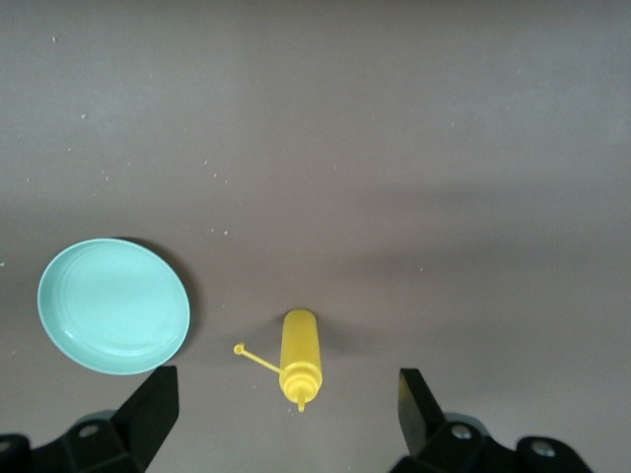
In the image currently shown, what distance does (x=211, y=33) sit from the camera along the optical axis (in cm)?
45.0

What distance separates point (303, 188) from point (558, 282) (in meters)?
0.39

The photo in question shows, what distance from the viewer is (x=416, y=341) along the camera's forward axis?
0.56 meters

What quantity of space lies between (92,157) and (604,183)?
679mm

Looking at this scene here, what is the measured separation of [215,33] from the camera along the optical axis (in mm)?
450

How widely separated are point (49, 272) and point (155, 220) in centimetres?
15.1

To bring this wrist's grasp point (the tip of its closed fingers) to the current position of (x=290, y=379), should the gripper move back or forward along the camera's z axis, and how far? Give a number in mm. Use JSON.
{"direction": "forward", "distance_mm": 244}

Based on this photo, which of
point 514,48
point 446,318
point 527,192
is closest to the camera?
point 514,48

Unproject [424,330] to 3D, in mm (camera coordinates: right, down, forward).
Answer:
(157, 136, 561)

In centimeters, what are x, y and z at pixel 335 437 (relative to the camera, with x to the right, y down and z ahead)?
(2.8, 31.8, 60.6)

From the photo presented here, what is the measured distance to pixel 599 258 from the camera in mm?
543

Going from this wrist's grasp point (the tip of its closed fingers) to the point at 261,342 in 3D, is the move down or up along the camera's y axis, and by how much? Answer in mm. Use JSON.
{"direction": "down", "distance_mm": 93}

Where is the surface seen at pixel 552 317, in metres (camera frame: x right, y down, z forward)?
(0.350, 0.119, 0.565)

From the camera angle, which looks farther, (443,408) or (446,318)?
(443,408)

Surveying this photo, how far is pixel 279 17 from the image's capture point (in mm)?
448

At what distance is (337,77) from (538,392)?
56.5cm

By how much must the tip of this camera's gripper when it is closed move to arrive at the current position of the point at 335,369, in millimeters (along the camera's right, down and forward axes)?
(38, 137, 410)

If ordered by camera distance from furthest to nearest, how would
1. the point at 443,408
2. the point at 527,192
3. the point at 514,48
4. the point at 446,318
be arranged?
the point at 443,408
the point at 446,318
the point at 527,192
the point at 514,48

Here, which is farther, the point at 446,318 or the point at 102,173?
the point at 446,318

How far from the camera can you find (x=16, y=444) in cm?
9.9

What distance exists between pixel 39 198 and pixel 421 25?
0.53 meters

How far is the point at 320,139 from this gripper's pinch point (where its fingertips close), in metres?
0.37

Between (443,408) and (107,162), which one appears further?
(443,408)

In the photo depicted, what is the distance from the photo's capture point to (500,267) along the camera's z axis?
54.0 cm

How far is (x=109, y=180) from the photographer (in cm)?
48.9

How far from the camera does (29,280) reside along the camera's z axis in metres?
0.52

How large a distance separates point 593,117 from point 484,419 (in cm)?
47.1
